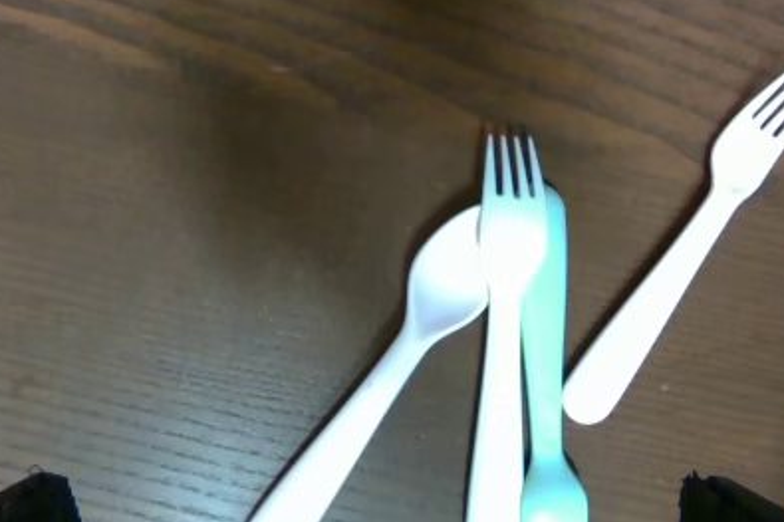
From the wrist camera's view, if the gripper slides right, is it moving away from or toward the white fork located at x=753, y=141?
toward
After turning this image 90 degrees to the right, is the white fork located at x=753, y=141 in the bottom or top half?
bottom
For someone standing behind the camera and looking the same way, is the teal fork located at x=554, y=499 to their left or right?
right
